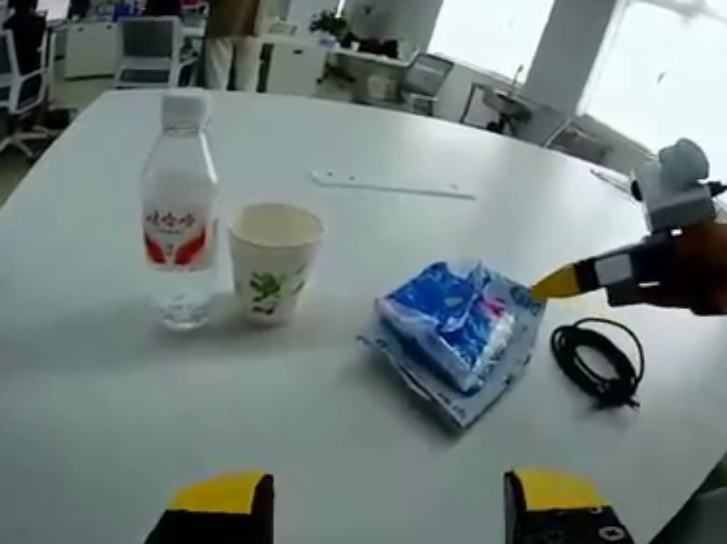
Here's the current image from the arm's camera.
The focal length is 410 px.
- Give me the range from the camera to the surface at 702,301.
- 247 millimetres
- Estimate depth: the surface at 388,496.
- 220 millimetres
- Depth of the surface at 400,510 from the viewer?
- 213 millimetres
